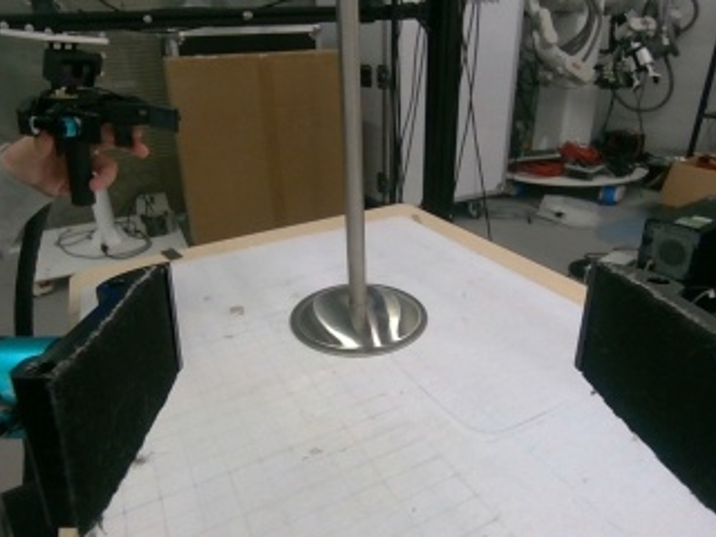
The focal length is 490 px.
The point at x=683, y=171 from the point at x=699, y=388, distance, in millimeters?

~2912 mm

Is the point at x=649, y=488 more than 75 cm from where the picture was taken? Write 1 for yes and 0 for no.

0

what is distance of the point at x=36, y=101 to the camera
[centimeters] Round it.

~42 cm

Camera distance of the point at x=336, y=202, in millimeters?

~2231 mm

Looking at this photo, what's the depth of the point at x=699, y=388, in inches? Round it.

~3 in

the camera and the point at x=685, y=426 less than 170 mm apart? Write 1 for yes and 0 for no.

1

